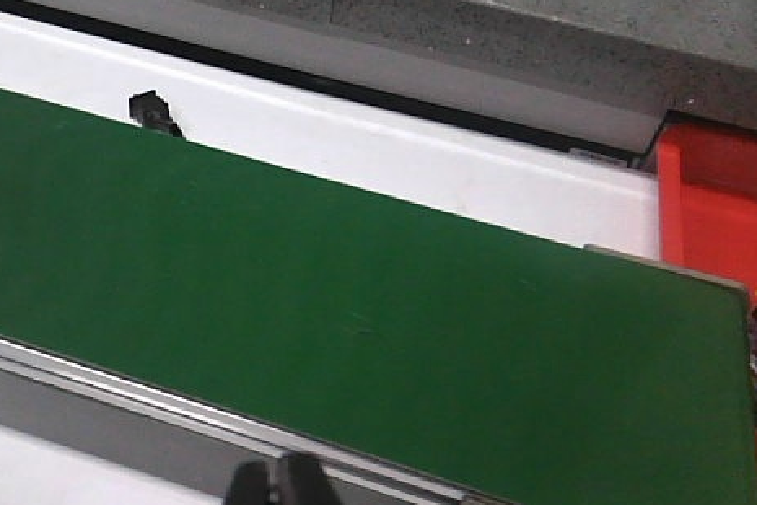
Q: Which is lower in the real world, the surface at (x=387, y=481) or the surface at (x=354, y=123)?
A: surface at (x=354, y=123)
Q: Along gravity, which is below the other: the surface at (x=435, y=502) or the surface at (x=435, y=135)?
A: surface at (x=435, y=135)
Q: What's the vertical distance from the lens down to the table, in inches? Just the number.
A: 13.0
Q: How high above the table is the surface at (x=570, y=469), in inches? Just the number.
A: 2.7
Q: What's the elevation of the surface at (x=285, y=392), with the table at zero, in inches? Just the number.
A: 2.7
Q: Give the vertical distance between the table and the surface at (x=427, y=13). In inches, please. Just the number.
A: 3.2
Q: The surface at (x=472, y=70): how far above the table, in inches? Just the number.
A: 1.7
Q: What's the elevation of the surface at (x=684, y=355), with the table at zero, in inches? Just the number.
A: 2.7
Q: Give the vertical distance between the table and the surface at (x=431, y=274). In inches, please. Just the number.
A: 2.7
